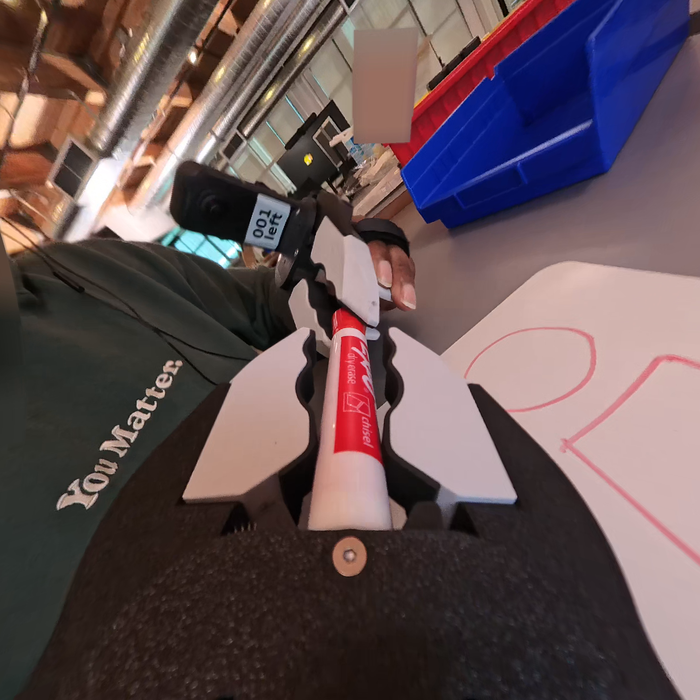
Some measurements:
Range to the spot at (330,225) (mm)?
Roughly 184 mm from the viewpoint.
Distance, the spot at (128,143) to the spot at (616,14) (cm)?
Just about 461.1 cm.
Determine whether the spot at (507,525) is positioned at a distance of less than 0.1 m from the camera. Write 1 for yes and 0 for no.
1
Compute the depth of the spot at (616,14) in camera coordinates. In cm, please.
22.6 cm or so.
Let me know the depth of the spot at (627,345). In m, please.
0.155 m or so.
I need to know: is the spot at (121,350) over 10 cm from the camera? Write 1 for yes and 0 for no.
1
